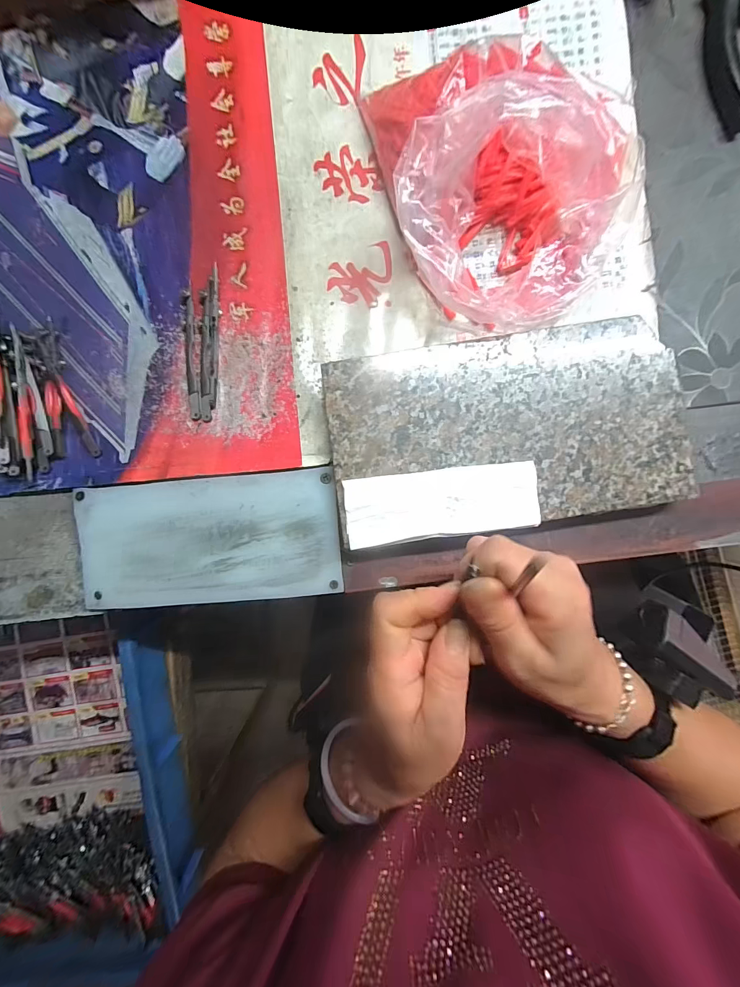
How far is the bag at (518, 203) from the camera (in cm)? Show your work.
Edges: (461, 46), (554, 321)
Actual span ≈ 19.7 cm
Apparent span = √((554 - 461)² + (321 - 46)²) = 290 px
Focal length ≈ 360 px
Depth = focal length × actual span / apparent span = 360 × 19.7 / 290 = 24.5 cm
